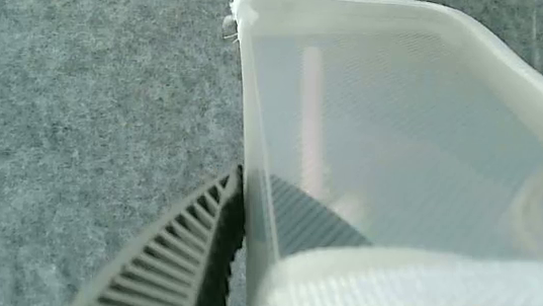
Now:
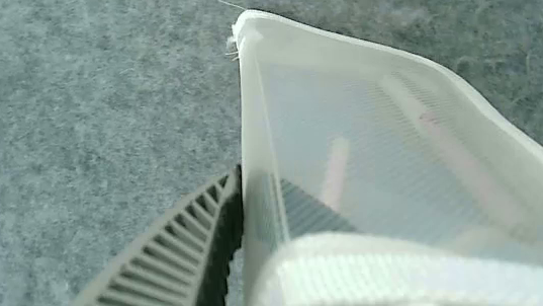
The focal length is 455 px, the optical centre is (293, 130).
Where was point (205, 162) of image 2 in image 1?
[178, 109]
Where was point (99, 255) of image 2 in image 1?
[85, 230]
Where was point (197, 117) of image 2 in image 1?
[159, 65]
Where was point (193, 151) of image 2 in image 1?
[163, 100]
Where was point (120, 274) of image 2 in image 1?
on the gripper
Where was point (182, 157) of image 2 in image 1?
[152, 109]
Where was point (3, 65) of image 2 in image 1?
out of view
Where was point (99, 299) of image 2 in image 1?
on the gripper
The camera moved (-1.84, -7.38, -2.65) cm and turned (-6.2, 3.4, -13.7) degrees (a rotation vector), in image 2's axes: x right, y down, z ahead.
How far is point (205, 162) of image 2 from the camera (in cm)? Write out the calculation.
Match in image 1: (178, 109)
Lens distortion: small
Corrected for the turn = (178, 109) rotated by (6.2, -3.4, 13.7) degrees = (162, 28)
Disparity in y = 28 − 162 = -134 px
Pixels from centre = 28 − 130 = -102 px
Depth = (focal length × move down − pixels from centre × move ahead) / disparity = (455 × (-7.38) − (-102) × (-2.65)) / (-134) = (-3357.9 − 270.3) / (-134) = -3628.2 / (-134) = 27.1 cm
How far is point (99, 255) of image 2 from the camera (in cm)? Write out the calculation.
Match in image 1: (85, 230)
Lens distortion: small
Corrected for the turn = (85, 230) rotated by (6.2, -3.4, 13.7) degrees = (42, 126)
Disparity in y = 126 − 255 = -129 px
Pixels from centre = 126 − 130 = -4 px
Depth = (focal length × move down − pixels from centre × move ahead) / disparity = (455 × (-7.38) − (-4) × (-2.65)) / (-129) = (-3357.9 − 10.6) / (-129) = -3368.5 / (-129) = 26.1 cm
